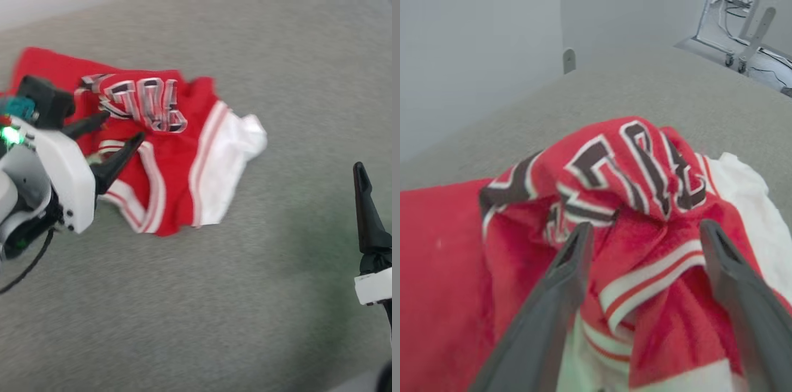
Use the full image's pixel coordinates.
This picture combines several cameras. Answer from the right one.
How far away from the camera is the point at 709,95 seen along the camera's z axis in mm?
340

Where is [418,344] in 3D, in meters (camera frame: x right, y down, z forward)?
(-0.098, 0.083, 0.167)

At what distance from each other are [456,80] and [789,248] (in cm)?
43.1

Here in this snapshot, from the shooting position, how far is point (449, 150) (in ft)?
0.880

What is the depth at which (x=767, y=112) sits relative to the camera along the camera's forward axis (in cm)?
32.4

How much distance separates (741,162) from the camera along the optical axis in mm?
255

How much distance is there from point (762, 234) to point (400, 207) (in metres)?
0.279

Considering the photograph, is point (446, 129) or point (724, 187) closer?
point (724, 187)

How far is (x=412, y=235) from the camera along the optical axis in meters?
0.209

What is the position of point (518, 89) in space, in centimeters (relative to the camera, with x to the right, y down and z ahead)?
(-12.5, -17.6, 46.9)

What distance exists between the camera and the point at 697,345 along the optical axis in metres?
0.106

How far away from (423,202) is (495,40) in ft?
0.922

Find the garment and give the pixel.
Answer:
(628, 163)

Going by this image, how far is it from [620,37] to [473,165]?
0.595 metres

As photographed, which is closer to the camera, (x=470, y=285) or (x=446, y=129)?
(x=470, y=285)

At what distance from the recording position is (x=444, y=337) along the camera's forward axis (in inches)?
6.64

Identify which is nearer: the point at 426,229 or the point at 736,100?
the point at 426,229

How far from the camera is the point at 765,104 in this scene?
335 millimetres
